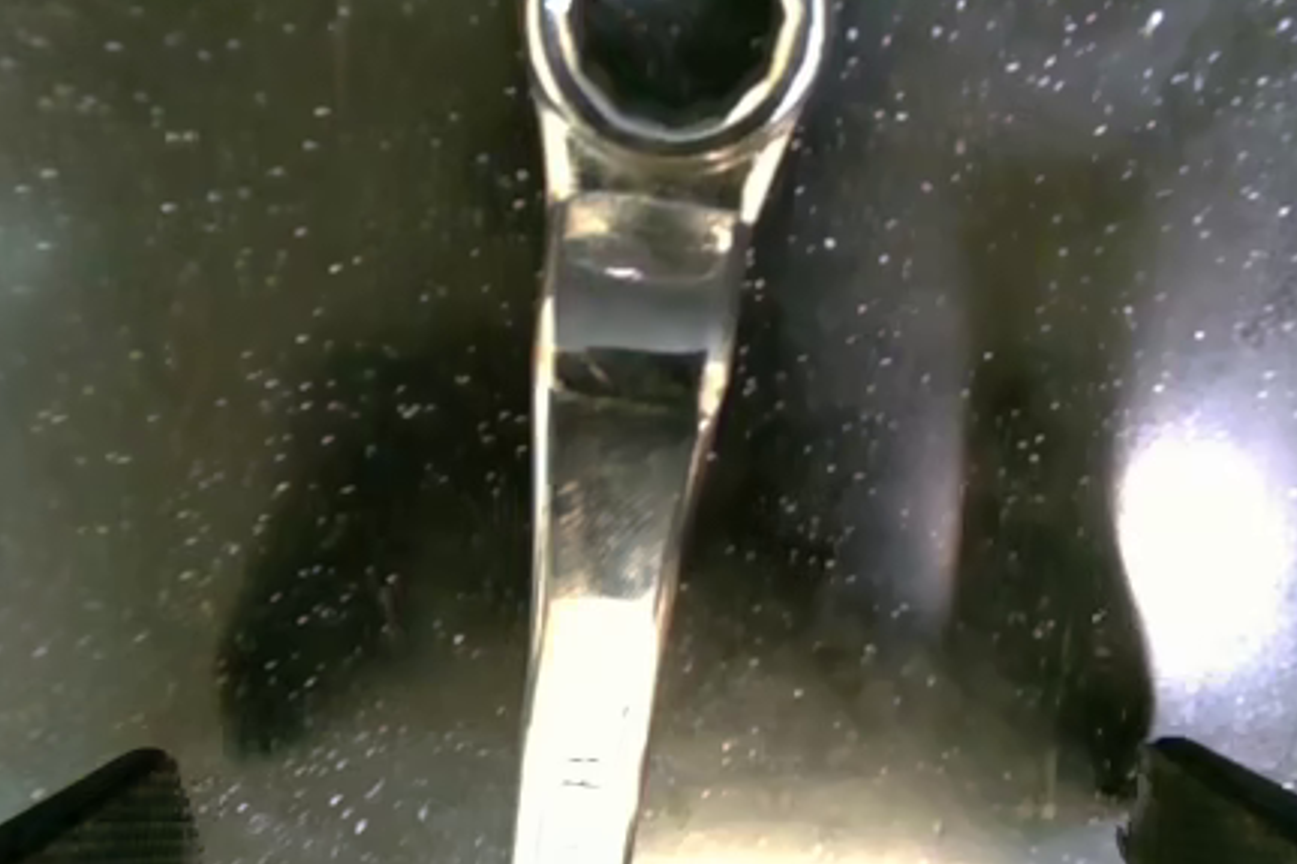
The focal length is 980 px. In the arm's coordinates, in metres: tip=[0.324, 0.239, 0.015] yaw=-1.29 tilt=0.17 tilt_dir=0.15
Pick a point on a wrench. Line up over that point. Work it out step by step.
Wrench: pixel (627, 510)
Where the gripper would land: (638, 808)
Offset right in the picture ≈ 0.000 m
Offset up in the picture ≈ 0.032 m
Picture right, in the arm's axes = (cos(yaw), sin(yaw)) = (cos(-1.29), sin(-1.29)) = (0.277, -0.961)
Picture up, in the arm's axes = (-sin(yaw), cos(yaw)) = (0.961, 0.277)
Move = offset right * picture right + offset up * picture up = 0.000 * (0.277, -0.961) + 0.032 * (0.961, 0.277) = (0.031, 0.009) m
Target = tip + move = (0.324, 0.239) + (0.031, 0.009) = (0.355, 0.248) m
Distance to move = sqrt(0.031^2 + 0.009^2) = 0.032 m
Lined up already (within 0.02 m)? 0.032 >= 0.02, so no
